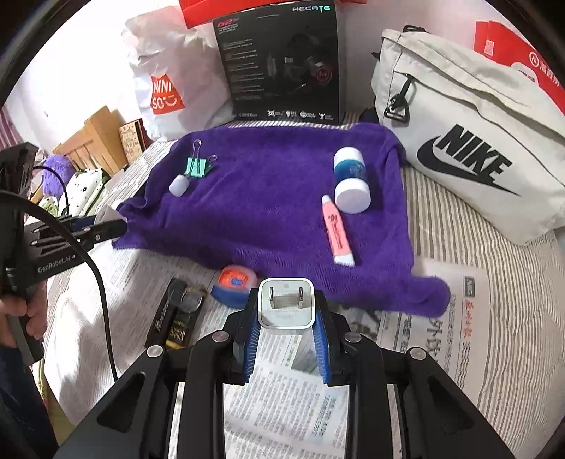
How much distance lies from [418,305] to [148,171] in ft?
1.537

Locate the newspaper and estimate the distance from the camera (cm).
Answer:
(441,339), 13.4 cm

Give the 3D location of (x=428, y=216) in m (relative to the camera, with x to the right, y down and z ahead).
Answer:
(0.162, -0.027, 0.211)

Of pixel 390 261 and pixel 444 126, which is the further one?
pixel 444 126

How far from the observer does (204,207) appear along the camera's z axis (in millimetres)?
252

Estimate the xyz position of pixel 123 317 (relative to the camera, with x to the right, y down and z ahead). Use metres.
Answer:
(-0.183, 0.086, 0.181)

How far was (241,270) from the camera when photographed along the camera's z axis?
181 millimetres

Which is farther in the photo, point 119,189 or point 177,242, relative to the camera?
point 119,189

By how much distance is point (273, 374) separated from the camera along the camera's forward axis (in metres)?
0.145

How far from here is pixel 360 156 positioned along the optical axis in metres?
0.225

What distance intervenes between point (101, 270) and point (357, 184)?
34.6 cm

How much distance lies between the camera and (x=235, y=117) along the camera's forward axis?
0.394 m

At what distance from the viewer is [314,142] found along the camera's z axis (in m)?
0.277

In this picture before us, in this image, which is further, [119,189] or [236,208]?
[119,189]

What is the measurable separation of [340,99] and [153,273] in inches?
15.07

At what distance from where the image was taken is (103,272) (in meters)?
0.221

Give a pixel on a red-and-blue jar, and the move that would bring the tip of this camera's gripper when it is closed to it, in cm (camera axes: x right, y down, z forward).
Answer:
(235, 282), offset (-4.4, -0.1, 4.5)

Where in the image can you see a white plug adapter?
[286,307]

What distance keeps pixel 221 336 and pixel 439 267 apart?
19.7 centimetres

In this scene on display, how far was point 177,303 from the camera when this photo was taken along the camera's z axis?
0.179 meters
